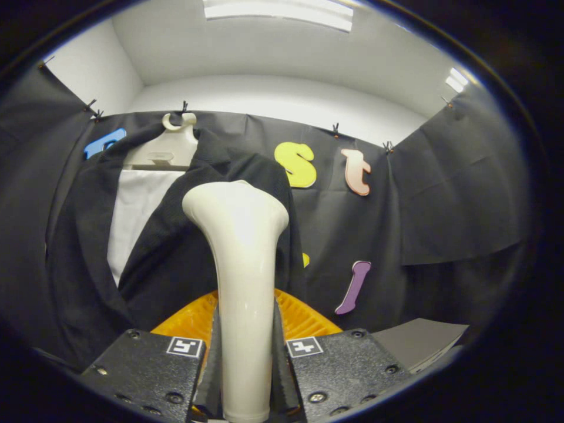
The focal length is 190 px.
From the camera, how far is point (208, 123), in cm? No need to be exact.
77
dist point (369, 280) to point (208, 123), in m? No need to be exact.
1.15
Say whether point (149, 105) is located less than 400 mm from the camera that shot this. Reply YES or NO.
NO
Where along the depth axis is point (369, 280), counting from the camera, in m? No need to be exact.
0.78
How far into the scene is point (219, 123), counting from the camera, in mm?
788
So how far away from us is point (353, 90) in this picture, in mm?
1334
